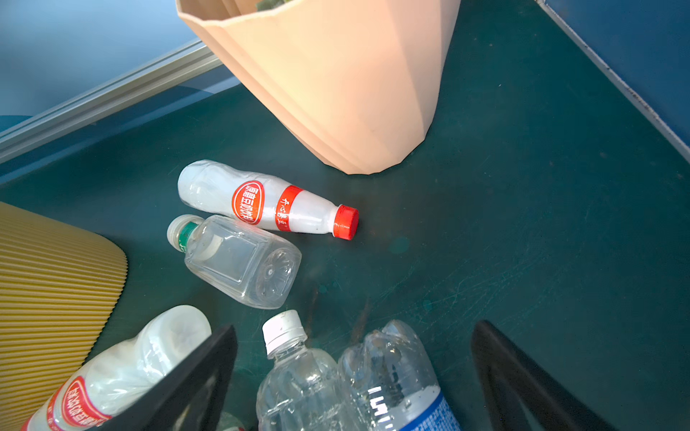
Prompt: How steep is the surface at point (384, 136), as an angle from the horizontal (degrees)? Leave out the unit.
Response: 82

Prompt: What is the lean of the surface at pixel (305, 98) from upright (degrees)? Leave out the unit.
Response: 6

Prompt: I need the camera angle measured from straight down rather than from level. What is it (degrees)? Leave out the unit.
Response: 28

